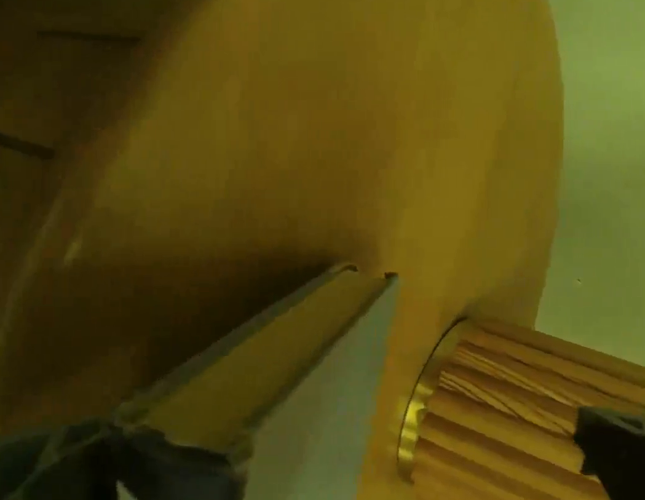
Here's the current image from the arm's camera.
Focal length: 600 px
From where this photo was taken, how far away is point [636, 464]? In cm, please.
8.4 cm
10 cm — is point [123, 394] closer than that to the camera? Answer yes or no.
no
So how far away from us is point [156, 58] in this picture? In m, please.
0.142 m
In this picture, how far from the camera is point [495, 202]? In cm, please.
34.7 cm
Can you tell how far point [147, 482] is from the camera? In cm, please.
8.3 cm
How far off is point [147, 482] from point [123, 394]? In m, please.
0.075 m
